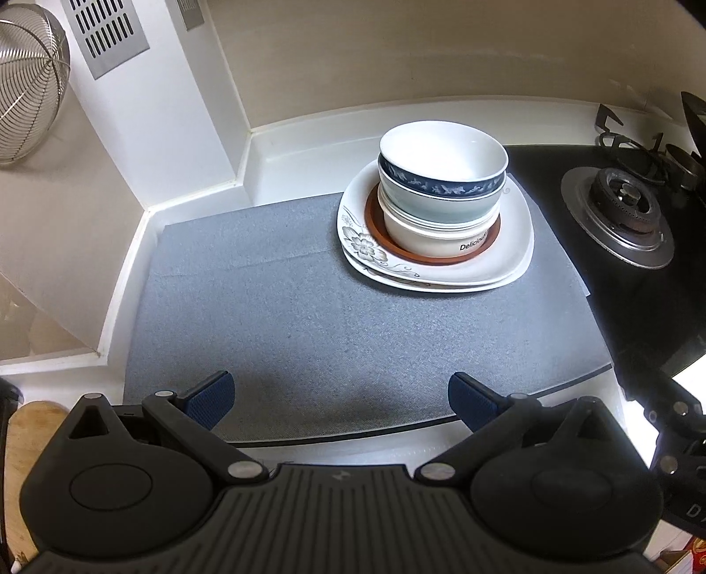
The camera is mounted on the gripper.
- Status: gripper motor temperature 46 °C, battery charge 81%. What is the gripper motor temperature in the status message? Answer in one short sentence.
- The gripper motor temperature is 46 °C.
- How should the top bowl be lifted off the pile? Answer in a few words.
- Grip the rim gently, lift straight up
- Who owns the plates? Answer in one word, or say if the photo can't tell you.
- Unknown
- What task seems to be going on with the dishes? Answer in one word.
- Stacking
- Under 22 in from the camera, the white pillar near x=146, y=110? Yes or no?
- yes
